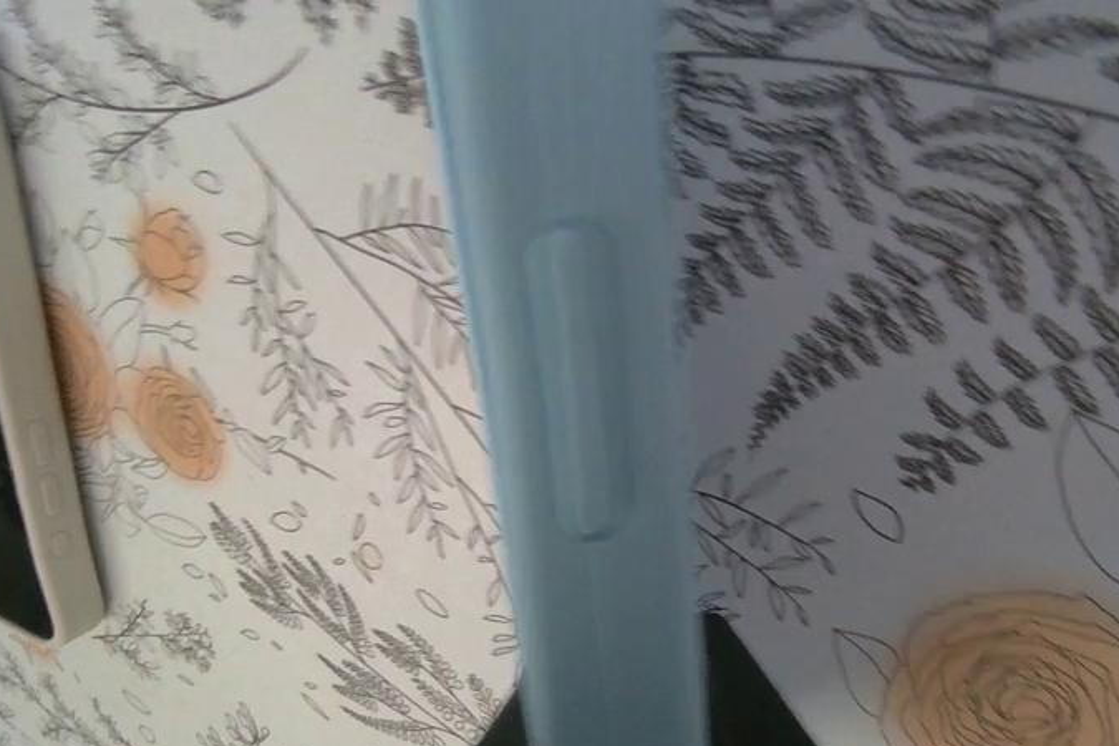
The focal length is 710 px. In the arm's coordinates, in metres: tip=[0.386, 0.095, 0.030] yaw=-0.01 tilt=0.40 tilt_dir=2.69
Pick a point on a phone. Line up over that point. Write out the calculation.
Phone: at (9, 537)
Spot straight below the gripper: (699, 578)
Offset right in the image ≈ -0.181 m
Offset up in the image ≈ -0.021 m (as if seen from straight overhead; perspective puts the point's pixel above the landing spot)
Image right, in the arm's axes = (cos(yaw), sin(yaw)) = (cos(-0.01), sin(-0.01)) = (1.000, -0.010)
Image up, in the arm's axes = (-sin(yaw), cos(yaw)) = (0.010, 1.000)
Move = offset right * image right + offset up * image up = -0.181 * (1.000, -0.010) + (-0.021) * (0.010, 1.000) = (-0.181, -0.019) m
Goal = tip + move = (0.386, 0.095) + (-0.181, -0.019) = (0.205, 0.076) m
Length of the move = sqrt((-0.181)^2 + (-0.019)^2) = 0.182 m
Lined up before the move (within 0.02 m)? 0.182 >= 0.02, so no
